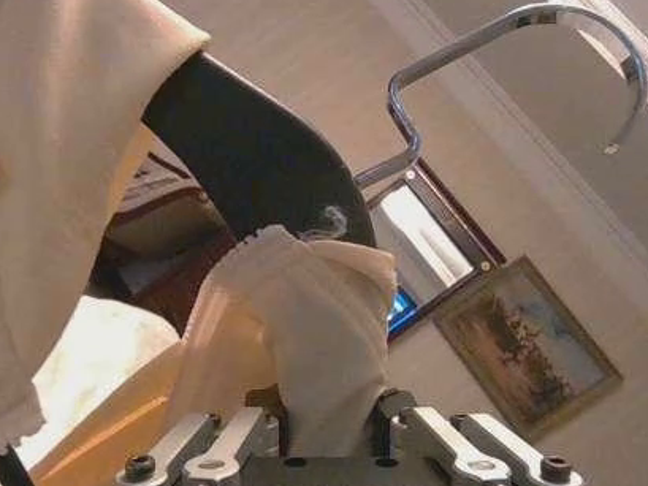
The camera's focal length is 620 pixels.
Question: What is the distance between the camera and the point at <471, 402>?
[A] 3.25 meters [B] 1.92 meters
Answer: [A]

Question: What is the distance between the camera and the point at <194, 260>?
[A] 2.06 meters [B] 7.28 meters [C] 3.13 meters [D] 4.78 meters
Answer: [C]

Question: What is the distance between the camera and the point at <599, 317>?
[A] 3.38 meters [B] 0.80 meters [C] 1.29 meters [D] 2.09 meters
Answer: [A]

